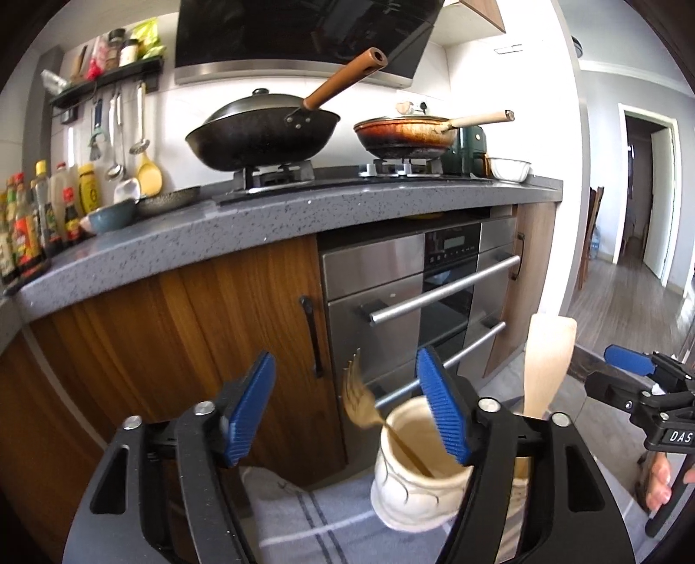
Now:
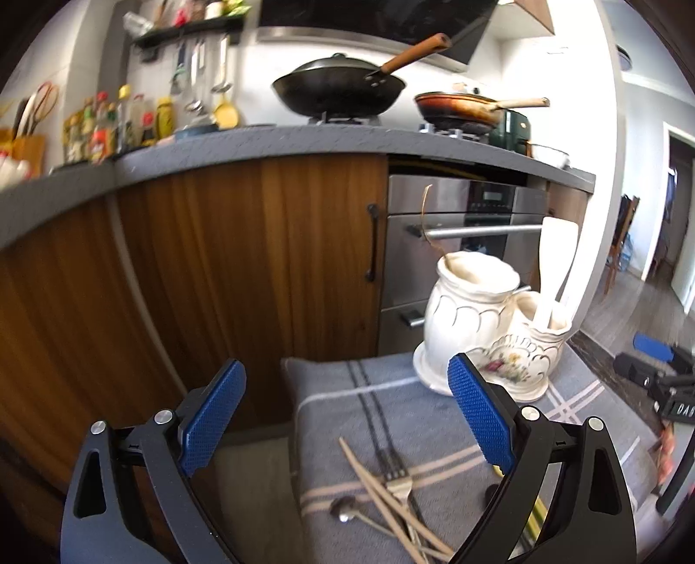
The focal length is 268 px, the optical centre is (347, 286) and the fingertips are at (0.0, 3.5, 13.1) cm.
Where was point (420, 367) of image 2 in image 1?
[378, 507]
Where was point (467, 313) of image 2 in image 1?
[419, 497]
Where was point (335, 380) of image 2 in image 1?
[291, 520]
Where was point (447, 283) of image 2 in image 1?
[390, 469]
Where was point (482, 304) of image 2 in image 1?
[437, 490]
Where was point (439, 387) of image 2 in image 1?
[399, 526]
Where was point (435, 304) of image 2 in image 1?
[381, 477]
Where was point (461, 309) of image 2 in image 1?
[411, 494]
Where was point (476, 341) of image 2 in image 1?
[436, 511]
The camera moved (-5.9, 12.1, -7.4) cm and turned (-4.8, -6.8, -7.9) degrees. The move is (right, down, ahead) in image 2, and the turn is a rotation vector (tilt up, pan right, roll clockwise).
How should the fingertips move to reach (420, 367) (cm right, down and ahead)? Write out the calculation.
In image 1: (378, 507)
Lens distortion: too large to triangulate
Estimated depth ≈ 29.9 cm
Right of the camera ≈ 8.6 cm
Down from the camera ≈ 9.5 cm
Offset = (right, down, depth) - fingertips = (8.6, 9.5, 29.9) - (0.0, 3.5, 13.1) = (8.6, 6.0, 16.8) cm
If I closed now, would that point be between the fingertips? no
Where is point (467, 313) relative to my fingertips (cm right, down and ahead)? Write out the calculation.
In image 1: (419, 497)
Lens distortion: too large to triangulate
Estimated depth ≈ 22.3 cm
Right of the camera ≈ 10.7 cm
Down from the camera ≈ 2.4 cm
Offset = (right, down, depth) - fingertips = (10.7, 2.4, 22.3) - (0.0, 3.5, 13.1) = (10.7, -1.1, 9.2) cm
If I closed now, would that point be between the fingertips? no
